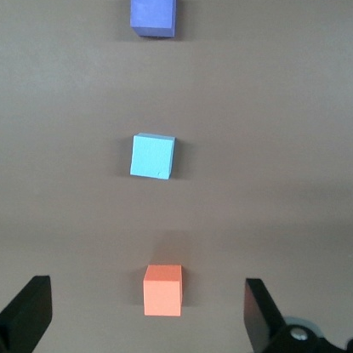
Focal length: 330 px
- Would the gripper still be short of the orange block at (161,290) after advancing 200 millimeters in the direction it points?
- Yes
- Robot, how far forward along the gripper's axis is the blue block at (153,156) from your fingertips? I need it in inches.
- Approximately 12.8 inches.
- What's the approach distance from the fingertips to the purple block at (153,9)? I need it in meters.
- 0.325 meters more.
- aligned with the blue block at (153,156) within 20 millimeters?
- No
